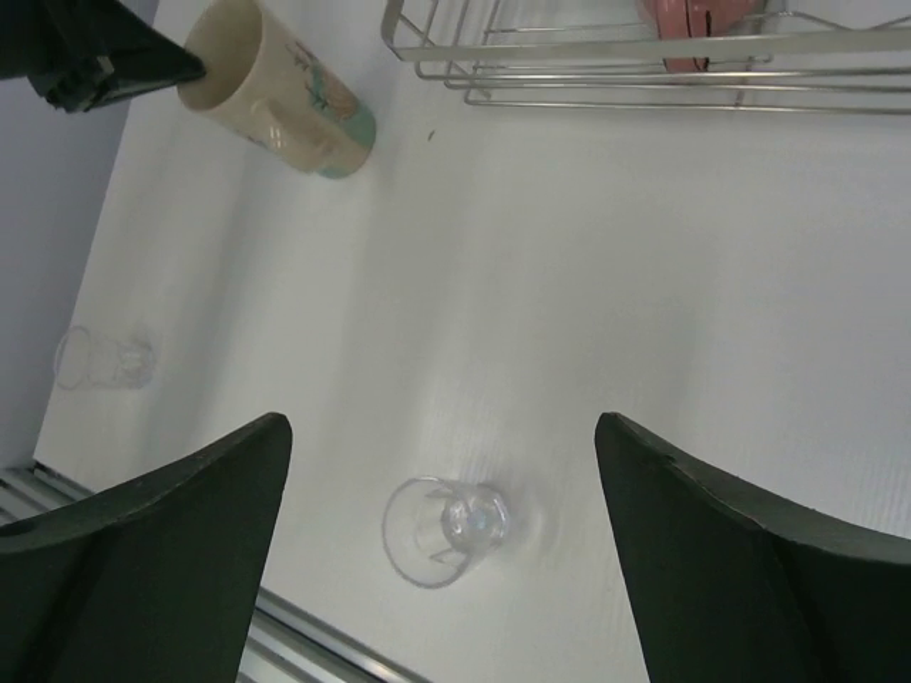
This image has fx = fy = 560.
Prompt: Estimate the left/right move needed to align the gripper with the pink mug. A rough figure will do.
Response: Right 124 mm

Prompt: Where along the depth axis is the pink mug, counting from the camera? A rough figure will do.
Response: 295 mm

